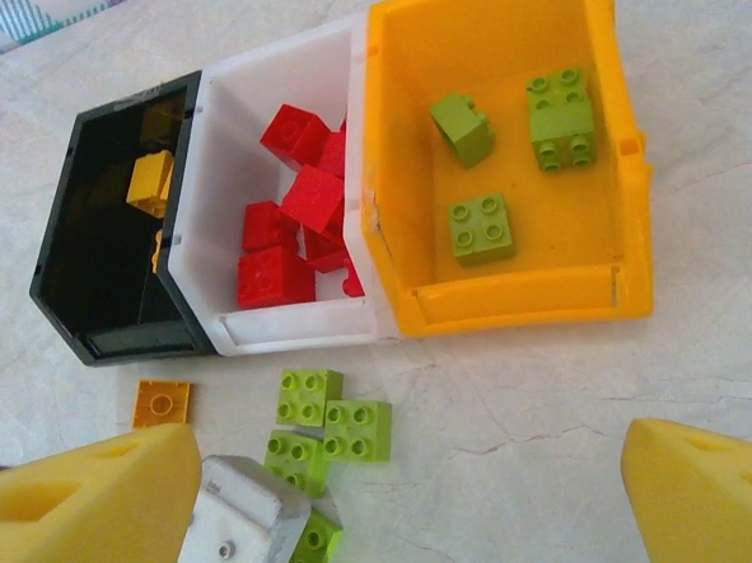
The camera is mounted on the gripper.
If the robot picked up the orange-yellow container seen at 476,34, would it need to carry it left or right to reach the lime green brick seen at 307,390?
left
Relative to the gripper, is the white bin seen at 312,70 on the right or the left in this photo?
left
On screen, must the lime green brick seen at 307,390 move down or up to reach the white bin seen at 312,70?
up
